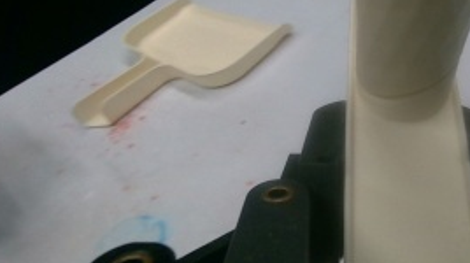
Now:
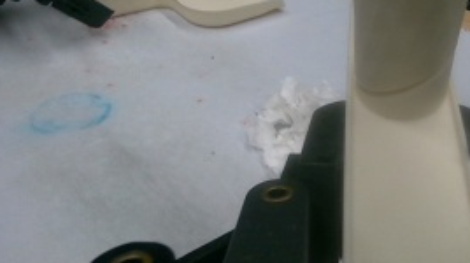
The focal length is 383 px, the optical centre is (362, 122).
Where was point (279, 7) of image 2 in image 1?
[288, 32]
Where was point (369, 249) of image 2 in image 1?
moved
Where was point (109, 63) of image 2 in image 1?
[144, 171]
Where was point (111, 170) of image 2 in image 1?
out of view
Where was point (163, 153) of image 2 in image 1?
out of view
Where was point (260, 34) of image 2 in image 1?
[280, 72]
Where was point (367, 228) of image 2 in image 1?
moved
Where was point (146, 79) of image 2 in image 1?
[186, 176]
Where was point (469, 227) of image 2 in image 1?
moved
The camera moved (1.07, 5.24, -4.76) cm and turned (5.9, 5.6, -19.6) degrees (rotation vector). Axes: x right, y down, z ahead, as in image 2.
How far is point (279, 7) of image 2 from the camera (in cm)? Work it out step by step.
Match in image 1: (288, 32)
Lens distortion: small
Without the rotation = (288, 32) rotated by (-5.9, -5.6, 19.6) degrees = (279, 45)
Disparity in y = 45 − 7 = 38 px
Pixels from centre = 45 − 122 = -77 px
Depth = (focal length × move down − pixels from centre × move ahead) ÷ disparity = (383 × 5.24 − (-77) × (-4.76)) ÷ 38 = (2006.92 − 366.52) ÷ 38 = 1640.4 ÷ 38 = 43.2 cm
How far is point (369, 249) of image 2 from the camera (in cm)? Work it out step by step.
Match in image 1: it moved, so can't triangulate
Depth by eye ≈ 7.1 cm
